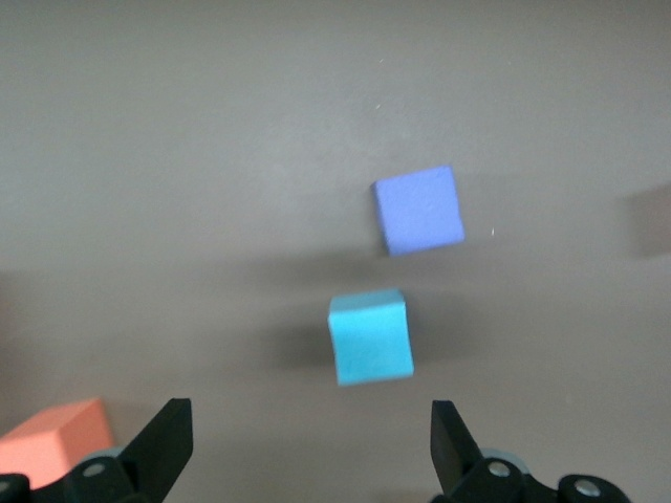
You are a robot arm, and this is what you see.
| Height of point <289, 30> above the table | 0 cm. |
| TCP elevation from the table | 22 cm. |
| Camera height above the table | 37 cm. |
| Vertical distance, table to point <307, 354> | 0 cm. |
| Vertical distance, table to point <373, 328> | 6 cm. |
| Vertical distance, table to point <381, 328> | 6 cm. |
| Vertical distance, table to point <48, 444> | 6 cm. |
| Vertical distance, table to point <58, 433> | 6 cm. |
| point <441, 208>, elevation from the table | 6 cm. |
